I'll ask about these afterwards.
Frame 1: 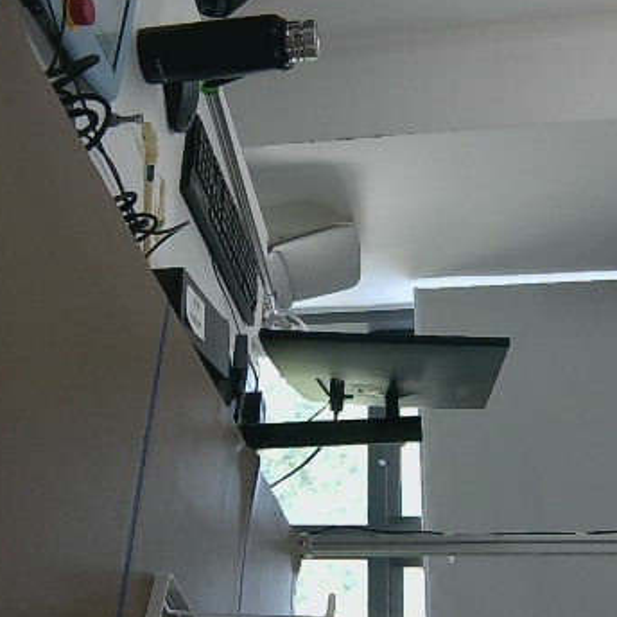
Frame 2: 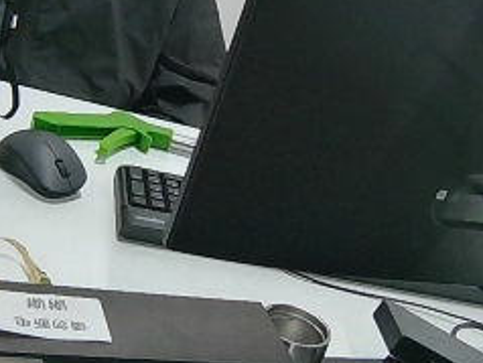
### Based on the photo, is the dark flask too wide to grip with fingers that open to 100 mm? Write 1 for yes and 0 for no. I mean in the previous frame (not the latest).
0

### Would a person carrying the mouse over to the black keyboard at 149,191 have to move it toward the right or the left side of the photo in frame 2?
Right.

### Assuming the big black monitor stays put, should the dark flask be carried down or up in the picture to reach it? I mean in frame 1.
Down.

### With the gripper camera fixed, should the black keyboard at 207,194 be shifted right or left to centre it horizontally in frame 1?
Right.

